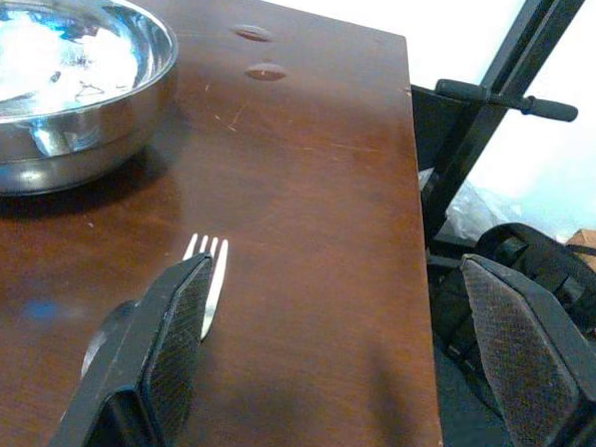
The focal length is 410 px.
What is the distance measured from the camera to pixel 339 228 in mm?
238

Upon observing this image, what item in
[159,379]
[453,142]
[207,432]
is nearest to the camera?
[159,379]

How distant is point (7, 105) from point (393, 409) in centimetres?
26.1

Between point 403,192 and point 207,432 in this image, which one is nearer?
point 207,432

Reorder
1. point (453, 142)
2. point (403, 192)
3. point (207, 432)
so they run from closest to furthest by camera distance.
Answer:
point (207, 432) → point (403, 192) → point (453, 142)

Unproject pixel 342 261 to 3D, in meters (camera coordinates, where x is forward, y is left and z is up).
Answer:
(0.220, -0.024, -0.020)

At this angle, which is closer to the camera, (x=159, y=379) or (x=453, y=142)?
(x=159, y=379)

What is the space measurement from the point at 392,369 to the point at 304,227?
90 millimetres

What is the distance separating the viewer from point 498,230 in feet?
2.69

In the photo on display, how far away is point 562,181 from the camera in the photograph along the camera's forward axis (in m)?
0.90

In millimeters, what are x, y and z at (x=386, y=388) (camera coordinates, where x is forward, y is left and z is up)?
(173, -37, -70)

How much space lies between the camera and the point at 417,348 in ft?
0.62

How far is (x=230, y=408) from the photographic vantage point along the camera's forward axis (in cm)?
15.7

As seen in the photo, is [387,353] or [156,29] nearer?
[387,353]

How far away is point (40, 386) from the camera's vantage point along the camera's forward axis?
0.15 m

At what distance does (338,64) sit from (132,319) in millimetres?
392

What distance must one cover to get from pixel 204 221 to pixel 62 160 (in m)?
0.07

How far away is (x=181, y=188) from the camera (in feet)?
0.78

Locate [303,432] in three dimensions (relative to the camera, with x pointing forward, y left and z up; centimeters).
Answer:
(15.4, -0.2, -7.9)

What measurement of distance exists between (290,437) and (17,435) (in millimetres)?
93

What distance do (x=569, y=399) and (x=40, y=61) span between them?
0.966 ft

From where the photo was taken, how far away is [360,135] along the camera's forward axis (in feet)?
1.04

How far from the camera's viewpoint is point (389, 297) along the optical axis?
20.9 cm
